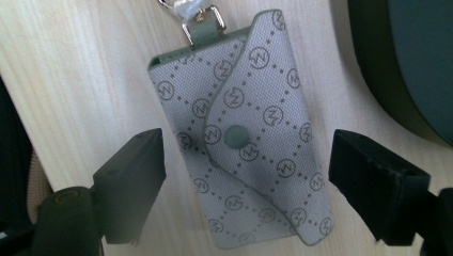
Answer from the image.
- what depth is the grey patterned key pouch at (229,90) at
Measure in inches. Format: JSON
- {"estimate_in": 3.7}
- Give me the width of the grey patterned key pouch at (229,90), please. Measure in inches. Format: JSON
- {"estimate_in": 2.3}
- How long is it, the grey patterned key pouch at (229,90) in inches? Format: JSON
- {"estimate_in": 3.9}
